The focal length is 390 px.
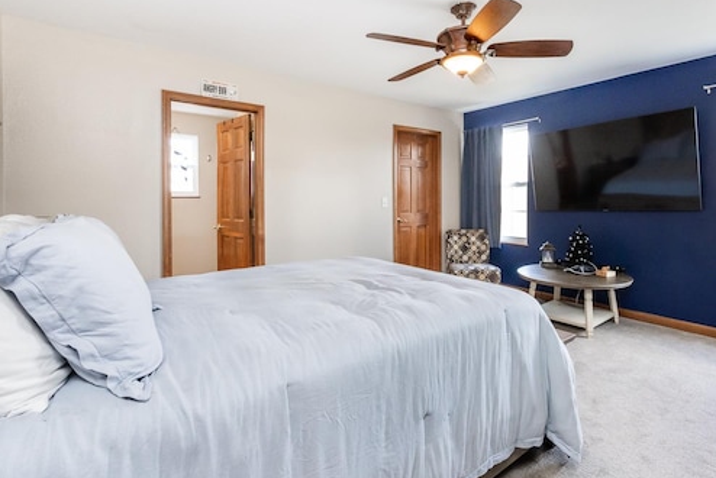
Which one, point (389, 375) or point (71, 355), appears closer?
point (71, 355)

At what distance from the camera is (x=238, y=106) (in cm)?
368

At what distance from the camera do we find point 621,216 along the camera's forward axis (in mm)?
3881

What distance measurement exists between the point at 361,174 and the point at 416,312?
10.4 feet

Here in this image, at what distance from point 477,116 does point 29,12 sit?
4606 mm

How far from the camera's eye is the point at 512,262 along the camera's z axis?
4975 mm

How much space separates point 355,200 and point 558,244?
2419 millimetres

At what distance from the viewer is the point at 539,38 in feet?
9.41

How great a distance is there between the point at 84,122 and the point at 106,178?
444 millimetres

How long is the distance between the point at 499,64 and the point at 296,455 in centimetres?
356

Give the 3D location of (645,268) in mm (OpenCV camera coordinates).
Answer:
(2869, 292, 3714)

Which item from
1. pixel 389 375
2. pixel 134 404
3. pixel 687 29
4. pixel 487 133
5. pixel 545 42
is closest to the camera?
pixel 134 404

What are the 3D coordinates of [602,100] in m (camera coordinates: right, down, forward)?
(2.60, -1.47, 3.91)

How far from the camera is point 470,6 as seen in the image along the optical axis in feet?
7.83

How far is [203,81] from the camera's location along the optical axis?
3.49 meters

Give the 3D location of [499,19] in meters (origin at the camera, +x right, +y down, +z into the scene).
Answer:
(0.77, -1.20, 2.02)

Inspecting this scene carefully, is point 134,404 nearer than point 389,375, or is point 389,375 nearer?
point 134,404

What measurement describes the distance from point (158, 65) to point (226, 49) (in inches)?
22.5

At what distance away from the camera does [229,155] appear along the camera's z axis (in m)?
4.37

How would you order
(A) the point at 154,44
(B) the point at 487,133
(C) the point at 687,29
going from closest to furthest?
(C) the point at 687,29
(A) the point at 154,44
(B) the point at 487,133

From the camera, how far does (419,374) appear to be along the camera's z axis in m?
1.37

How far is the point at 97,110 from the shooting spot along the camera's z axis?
3.12 meters
